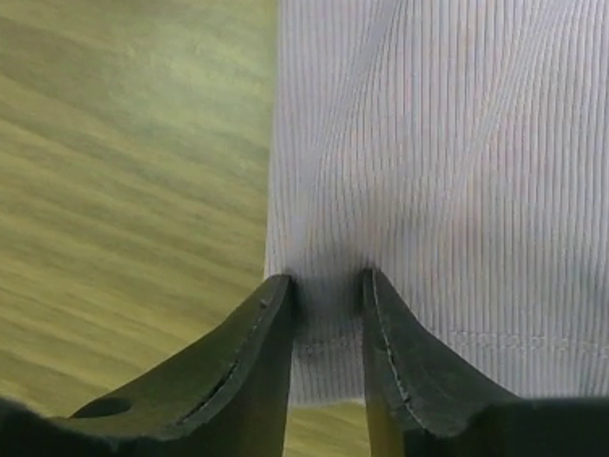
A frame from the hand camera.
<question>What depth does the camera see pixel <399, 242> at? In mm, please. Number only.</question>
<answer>147</answer>
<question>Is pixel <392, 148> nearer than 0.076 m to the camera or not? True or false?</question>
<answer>false</answer>
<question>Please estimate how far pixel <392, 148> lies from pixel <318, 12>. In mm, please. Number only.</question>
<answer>33</answer>
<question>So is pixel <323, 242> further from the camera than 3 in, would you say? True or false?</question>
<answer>true</answer>
